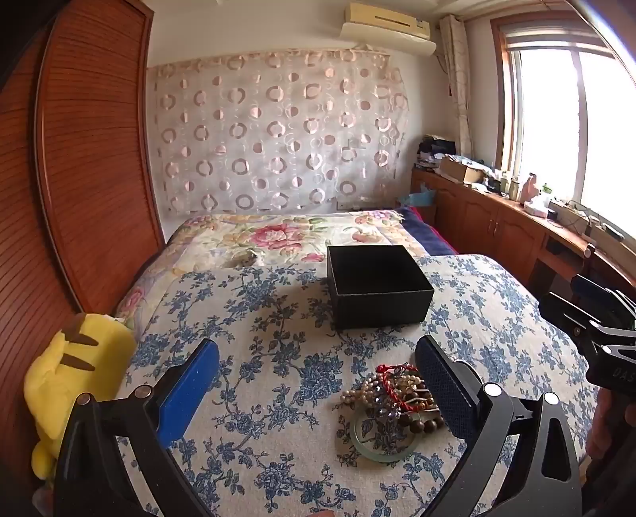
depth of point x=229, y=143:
1.77 meters
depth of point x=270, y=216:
1.44 meters
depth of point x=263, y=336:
0.30 meters
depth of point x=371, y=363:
0.26 meters
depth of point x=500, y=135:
1.34 meters
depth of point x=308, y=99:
1.68 meters
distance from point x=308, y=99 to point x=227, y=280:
1.94 meters
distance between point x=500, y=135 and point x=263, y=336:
2.21 meters
